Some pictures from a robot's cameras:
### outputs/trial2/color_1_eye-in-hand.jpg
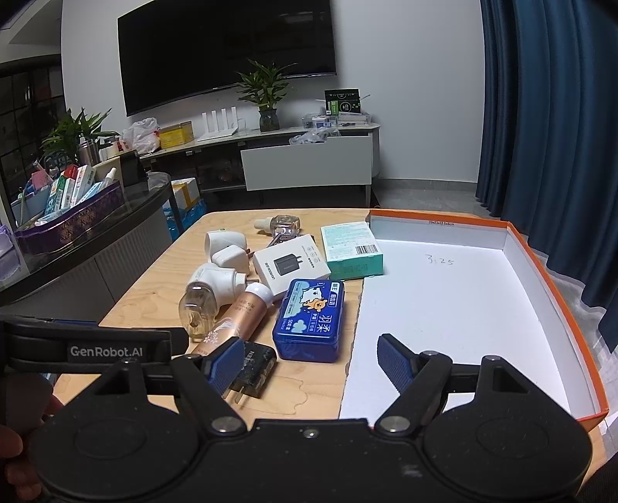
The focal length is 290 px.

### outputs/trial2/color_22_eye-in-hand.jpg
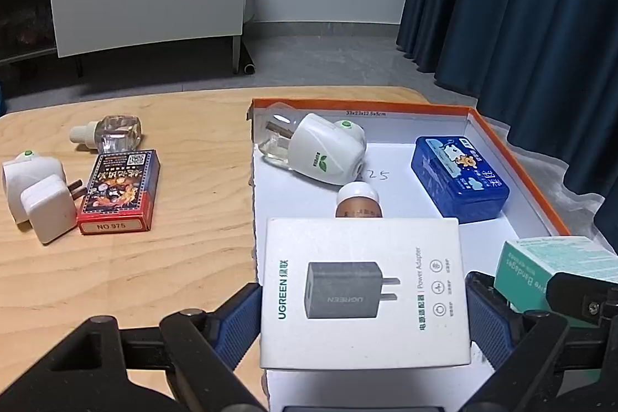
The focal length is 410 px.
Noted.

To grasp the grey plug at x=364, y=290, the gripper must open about 2.7 cm.
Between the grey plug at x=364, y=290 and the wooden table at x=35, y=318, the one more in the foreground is the grey plug.
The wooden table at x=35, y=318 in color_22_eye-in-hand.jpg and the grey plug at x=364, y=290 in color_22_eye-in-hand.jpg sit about 23.8 cm from each other.
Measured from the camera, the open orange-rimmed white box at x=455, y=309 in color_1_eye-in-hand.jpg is 29.1 cm away.
